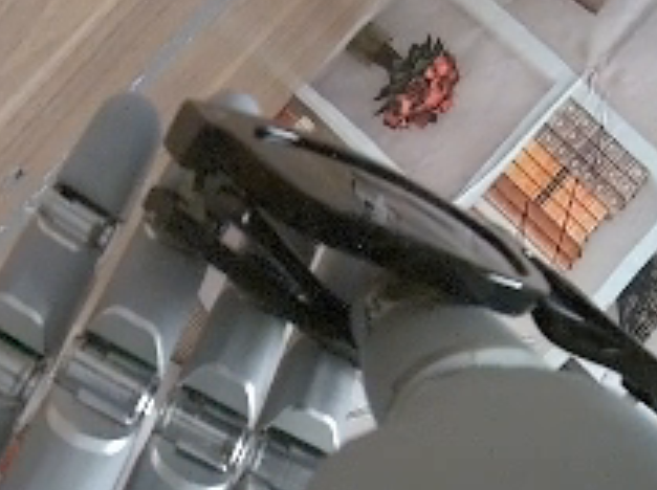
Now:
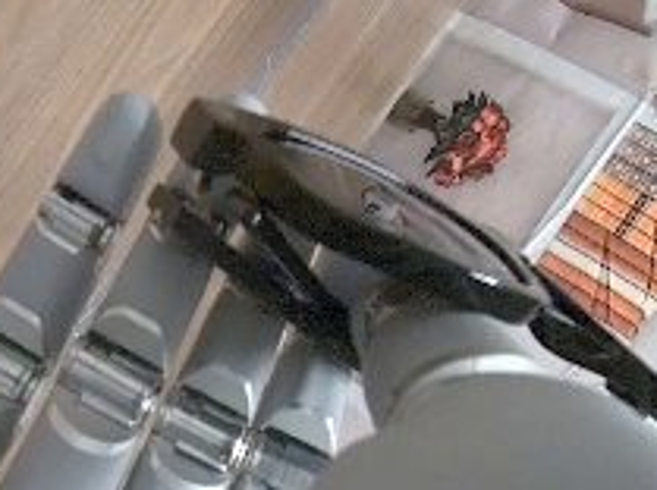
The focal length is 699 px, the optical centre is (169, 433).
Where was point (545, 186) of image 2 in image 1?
[481, 145]
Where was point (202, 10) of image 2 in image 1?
out of view
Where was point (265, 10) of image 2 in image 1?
out of view
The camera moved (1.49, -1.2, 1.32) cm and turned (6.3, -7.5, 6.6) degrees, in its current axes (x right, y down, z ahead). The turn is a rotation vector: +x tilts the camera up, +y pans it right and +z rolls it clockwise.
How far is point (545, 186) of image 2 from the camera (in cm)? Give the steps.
Same point in image 1: (481, 145)
Lens distortion: small, but non-square pixels can throw off triangulation
Depth ≈ 64.3 cm
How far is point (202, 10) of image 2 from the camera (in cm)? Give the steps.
Same point in image 1: out of view, so can't triangulate
Depth ≈ 30.9 cm
